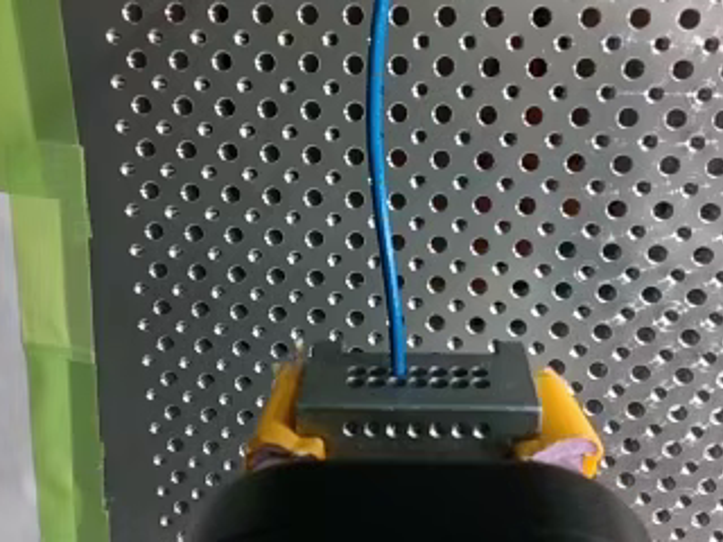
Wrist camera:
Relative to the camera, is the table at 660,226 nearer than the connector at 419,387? No.
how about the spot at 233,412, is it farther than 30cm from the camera Yes.
